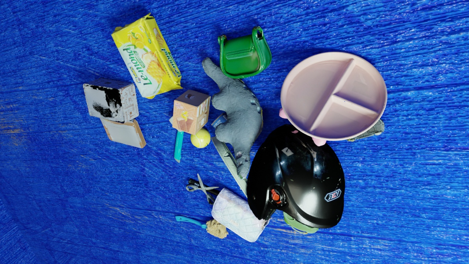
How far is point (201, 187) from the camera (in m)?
1.193
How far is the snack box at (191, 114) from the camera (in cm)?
101.0
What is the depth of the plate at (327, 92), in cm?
76.2
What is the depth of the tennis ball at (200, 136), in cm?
109.0
